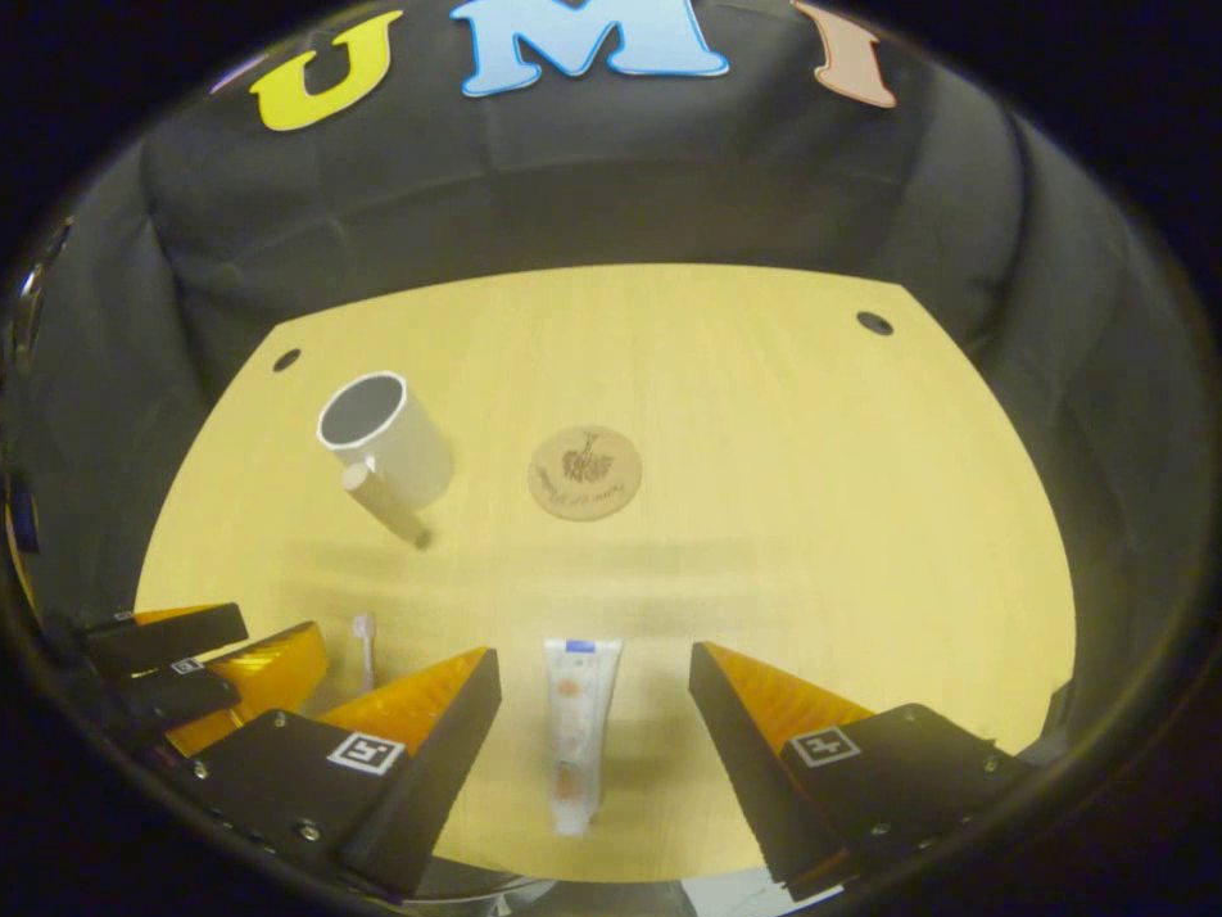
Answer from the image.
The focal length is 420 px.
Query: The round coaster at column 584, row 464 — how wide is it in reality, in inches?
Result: The round coaster at column 584, row 464: about 2.3 in.
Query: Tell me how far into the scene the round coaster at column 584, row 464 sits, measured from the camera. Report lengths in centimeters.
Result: Somewhere near 21.9 cm.
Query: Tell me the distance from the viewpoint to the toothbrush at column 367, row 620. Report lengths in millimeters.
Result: Looks like 199 mm.
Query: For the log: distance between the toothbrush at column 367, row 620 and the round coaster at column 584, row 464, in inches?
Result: Looks like 6.0 in.
